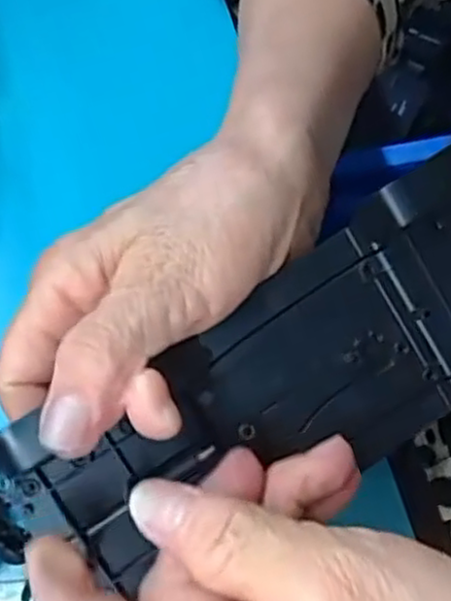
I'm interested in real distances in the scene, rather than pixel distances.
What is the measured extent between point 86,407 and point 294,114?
0.117 m

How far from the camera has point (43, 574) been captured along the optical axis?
0.607 feet

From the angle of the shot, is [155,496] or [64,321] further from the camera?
[64,321]

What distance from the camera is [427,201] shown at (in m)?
0.219

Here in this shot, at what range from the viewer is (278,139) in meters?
0.230

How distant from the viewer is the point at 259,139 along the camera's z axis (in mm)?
230

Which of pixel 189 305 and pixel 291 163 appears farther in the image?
pixel 291 163

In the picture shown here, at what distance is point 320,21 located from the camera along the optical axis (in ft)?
0.913

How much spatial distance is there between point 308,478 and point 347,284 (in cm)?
6.2

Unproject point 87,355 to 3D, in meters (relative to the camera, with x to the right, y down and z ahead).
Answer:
(-0.035, 0.014, 0.189)

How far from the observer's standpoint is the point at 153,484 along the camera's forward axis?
0.623 ft

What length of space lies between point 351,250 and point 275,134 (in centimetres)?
4.3

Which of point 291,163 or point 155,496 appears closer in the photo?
point 155,496

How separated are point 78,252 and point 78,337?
0.110 ft

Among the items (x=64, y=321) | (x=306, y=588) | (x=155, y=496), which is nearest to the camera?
(x=306, y=588)

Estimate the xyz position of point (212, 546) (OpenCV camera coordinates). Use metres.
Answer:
(-0.003, 0.060, 0.175)

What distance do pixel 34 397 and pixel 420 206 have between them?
5.04 inches

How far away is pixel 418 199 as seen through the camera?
8.58 inches

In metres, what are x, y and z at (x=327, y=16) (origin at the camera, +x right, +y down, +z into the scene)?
(0.038, -0.105, 0.281)

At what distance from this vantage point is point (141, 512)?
185mm

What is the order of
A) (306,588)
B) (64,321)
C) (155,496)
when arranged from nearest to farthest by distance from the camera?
(306,588) < (155,496) < (64,321)

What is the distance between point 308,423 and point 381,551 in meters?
0.061

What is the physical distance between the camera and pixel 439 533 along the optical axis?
0.317 m
